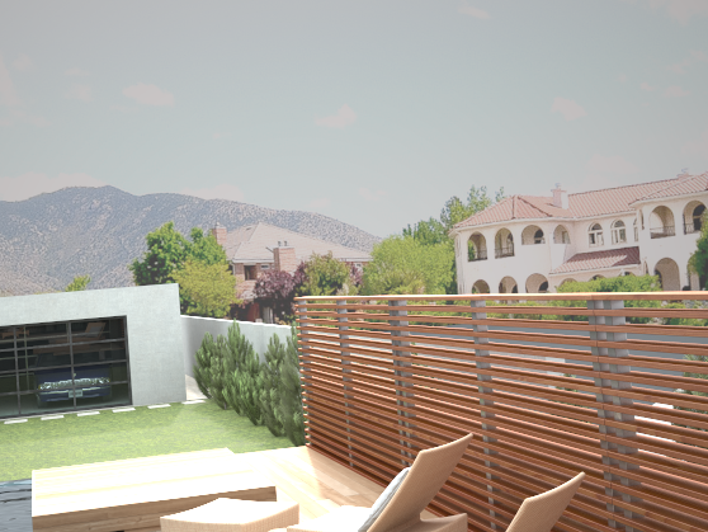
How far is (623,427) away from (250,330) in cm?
1794

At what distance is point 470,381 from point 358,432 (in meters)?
3.51

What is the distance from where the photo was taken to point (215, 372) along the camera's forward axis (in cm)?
2396

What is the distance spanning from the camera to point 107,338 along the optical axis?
86.1ft

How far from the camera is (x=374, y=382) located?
10.4 metres

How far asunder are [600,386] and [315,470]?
5.69 meters

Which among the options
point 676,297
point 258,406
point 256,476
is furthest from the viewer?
point 258,406

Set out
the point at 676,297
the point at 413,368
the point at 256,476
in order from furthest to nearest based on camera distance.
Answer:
the point at 256,476
the point at 413,368
the point at 676,297

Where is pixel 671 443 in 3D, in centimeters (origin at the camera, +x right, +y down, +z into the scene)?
(161, 90, 585)

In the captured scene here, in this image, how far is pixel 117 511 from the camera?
9.17 metres

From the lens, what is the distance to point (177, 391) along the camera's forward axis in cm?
2651

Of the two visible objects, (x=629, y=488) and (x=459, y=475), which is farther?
(x=459, y=475)

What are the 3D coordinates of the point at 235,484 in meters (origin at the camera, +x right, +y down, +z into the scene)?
(-1.03, 1.88, 9.74)

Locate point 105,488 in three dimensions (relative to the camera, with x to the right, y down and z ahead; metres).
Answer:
(-2.21, 1.98, 10.02)

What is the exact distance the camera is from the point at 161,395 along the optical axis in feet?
86.6

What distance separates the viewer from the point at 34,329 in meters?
25.8

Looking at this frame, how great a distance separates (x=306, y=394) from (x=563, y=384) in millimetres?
6644

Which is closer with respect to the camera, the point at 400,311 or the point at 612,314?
the point at 612,314

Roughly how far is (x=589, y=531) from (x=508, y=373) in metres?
1.21

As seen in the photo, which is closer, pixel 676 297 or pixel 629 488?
pixel 676 297

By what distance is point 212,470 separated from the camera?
415 inches

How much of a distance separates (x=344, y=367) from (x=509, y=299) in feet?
13.9

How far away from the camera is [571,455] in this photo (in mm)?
6730
